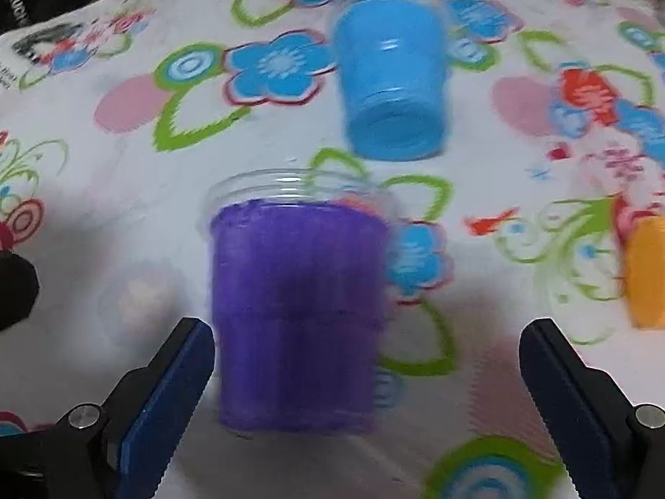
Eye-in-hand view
<question>Rebuilding this photo as paper cutout layers, should the blue cup at (395, 75) be placed in front of the purple cup at (297, 310)?
[1] no
[2] yes</question>
<answer>1</answer>
<question>If you convert top-origin pixel y to y-up coordinates using y' = height - y, which has the larger y', the purple cup at (297, 310) or the blue cup at (395, 75)?
[1] the blue cup
[2] the purple cup</question>
<answer>1</answer>
